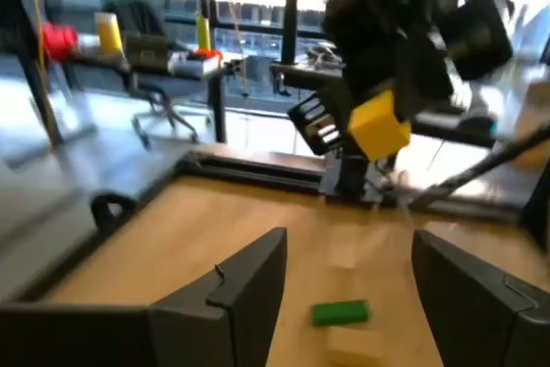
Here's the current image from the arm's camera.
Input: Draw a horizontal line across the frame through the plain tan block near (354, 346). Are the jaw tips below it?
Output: no
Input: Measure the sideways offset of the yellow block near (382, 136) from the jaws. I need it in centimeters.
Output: right by 3.8
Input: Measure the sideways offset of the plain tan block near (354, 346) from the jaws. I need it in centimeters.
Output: right by 2.8
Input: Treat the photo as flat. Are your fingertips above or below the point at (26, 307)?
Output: above
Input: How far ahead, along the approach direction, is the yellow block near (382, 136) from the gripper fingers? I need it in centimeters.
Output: 16.5
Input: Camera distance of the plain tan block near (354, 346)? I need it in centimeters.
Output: 37.4
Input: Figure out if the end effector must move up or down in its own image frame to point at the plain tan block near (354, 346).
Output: down
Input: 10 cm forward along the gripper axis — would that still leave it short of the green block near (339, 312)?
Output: yes
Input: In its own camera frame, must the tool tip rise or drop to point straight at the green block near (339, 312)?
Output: down
